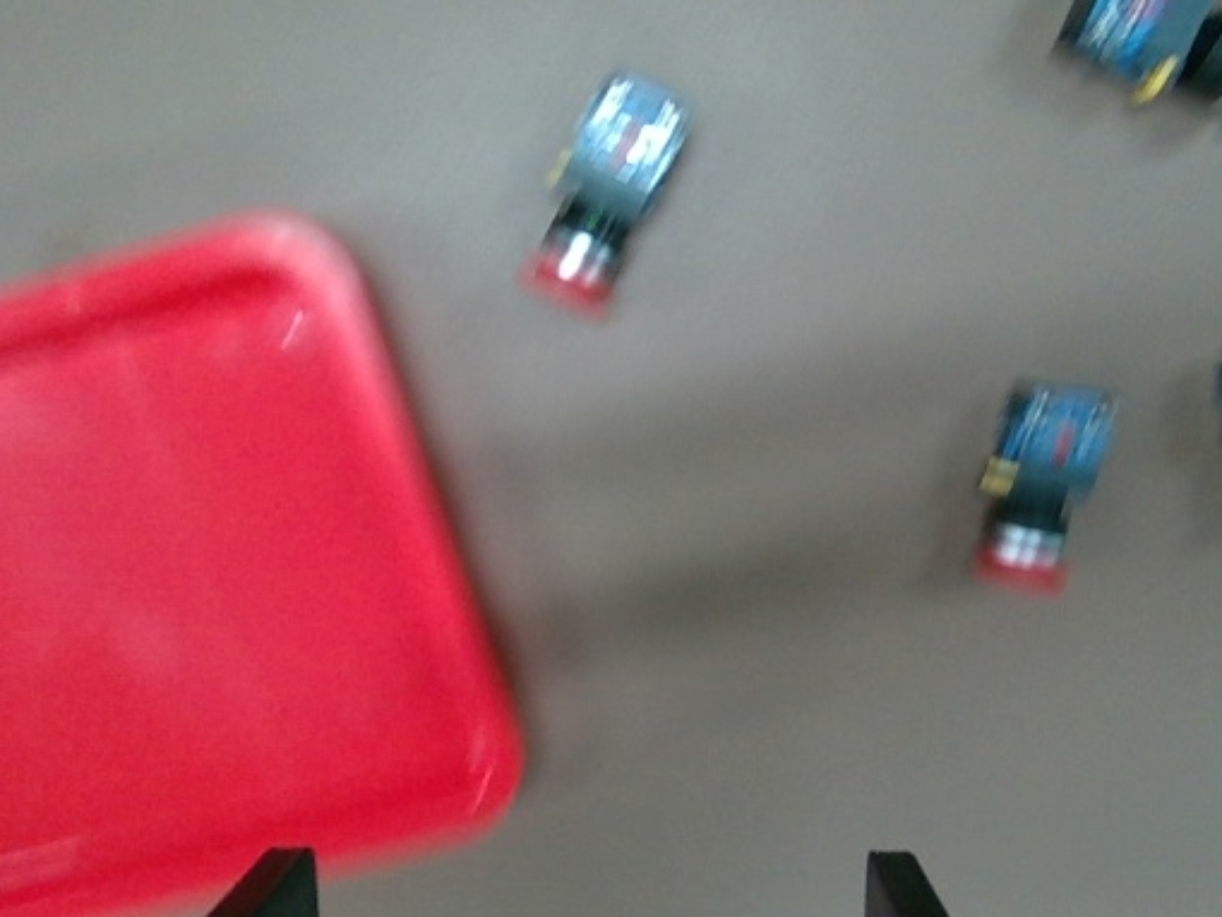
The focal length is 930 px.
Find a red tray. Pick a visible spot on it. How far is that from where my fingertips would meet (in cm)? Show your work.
Where the fingertips would meet: pixel (594, 871), depth ~ 16.4 cm
Red tray: pixel (183, 642), depth ~ 40.6 cm
Ahead = object depth - fingertip depth = 40.6 - 16.4 = 24.2 cm
Right of the fingertips ~ -19.6 cm
Down from the fingertips ~ -0.8 cm
Distance = sqrt(ahead**2 + right**2 + down**2) = sqrt(24.2**2 + (-19.6)**2 + (-0.8)**2) = 31.2 cm
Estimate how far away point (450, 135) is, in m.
0.355
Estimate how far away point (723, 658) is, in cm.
41.1
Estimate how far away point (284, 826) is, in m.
0.422
